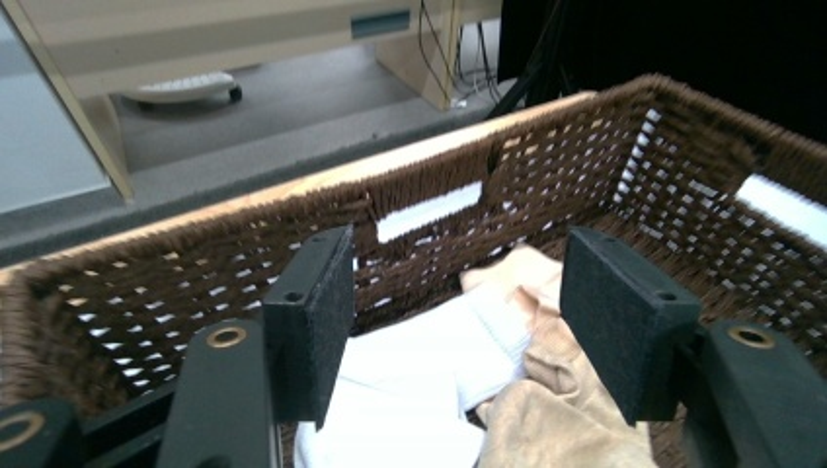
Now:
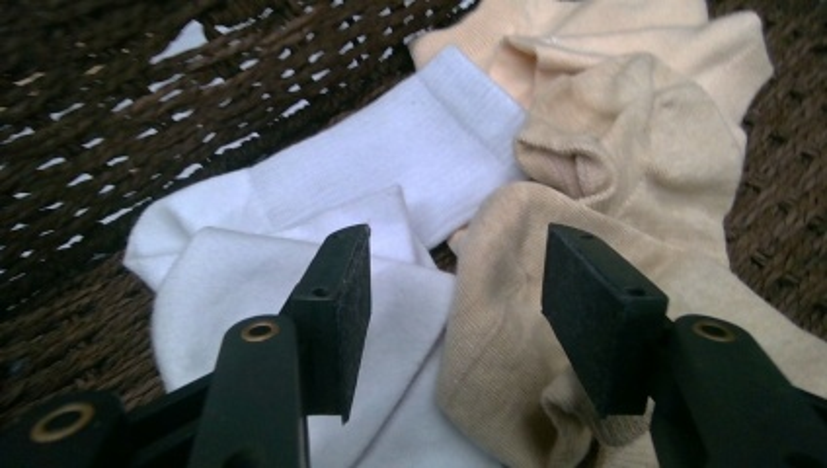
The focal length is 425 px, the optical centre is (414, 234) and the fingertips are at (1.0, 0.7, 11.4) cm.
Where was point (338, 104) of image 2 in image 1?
[410, 304]
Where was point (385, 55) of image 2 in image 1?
[443, 277]
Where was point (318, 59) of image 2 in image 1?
[408, 279]
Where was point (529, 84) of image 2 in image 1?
[533, 316]
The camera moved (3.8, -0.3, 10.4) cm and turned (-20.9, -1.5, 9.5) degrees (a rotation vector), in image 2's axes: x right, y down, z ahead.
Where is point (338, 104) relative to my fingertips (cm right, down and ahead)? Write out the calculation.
Same point in image 1: (410, 304)
Lens distortion: small
With the camera's turn undone = (410, 304) rotated by (20.9, 1.5, -9.5) degrees = (420, 147)
Shift in x = 420 - 338 = 82 px
Pixels from centre = 420 - 414 = 6 px
Depth = (focal length * move right - pixels from centre * move ahead) / shift = (425 * 3.8 - 6 * 10.4) / 82 = (1615 - 62.4) / 82 = 1552.6 / 82 = 18.9 cm
Right of the camera = (x - centre x) * depth / focal length = (338 - 414) * 18.9 / 425 = -3.4 cm
Down from the camera = (y - centre y) * depth / focal length = (104 - 234) * 18.9 / 425 = -5.8 cm
From the fingertips = (right, down, depth) - fingertips = (-3.4, -5.8, 18.9) - (1.0, 0.7, 11.4) = (-4.4, -6.5, 7.5) cm
Would the fingertips close on that exact spot? no
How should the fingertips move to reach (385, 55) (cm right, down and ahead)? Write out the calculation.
Same point in image 1: (443, 277)
Lens distortion: small
With the camera's turn undone = (443, 277) rotated by (20.9, 1.5, -9.5) degrees = (449, 113)
Shift in x = 449 - 385 = 64 px
Pixels from centre = 449 - 414 = 35 px
Depth = (focal length * move right - pixels from centre * move ahead) / shift = (425 * 3.8 - 35 * 10.4) / 64 = (1615 - 364) / 64 = 1251 / 64 = 19.5 cm
Right of the camera = (x - centre x) * depth / focal length = (385 - 414) * 19.5 / 425 = -1.3 cm
Down from the camera = (y - centre y) * depth / focal length = (55 - 234) * 19.5 / 425 = -8.2 cm
From the fingertips = (right, down, depth) - fingertips = (-1.3, -8.2, 19.5) - (1.0, 0.7, 11.4) = (-2.3, -8.9, 8.1) cm
Would the fingertips close on that exact spot? no
